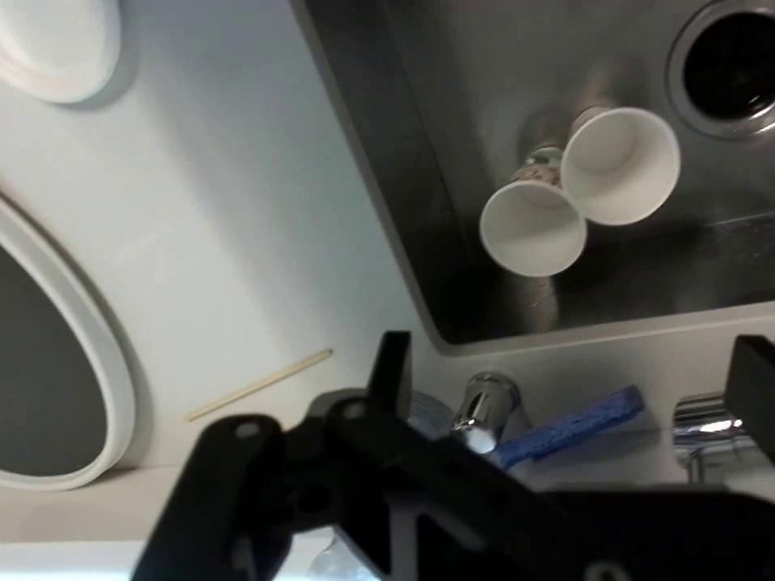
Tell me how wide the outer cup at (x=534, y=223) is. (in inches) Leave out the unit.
3.1

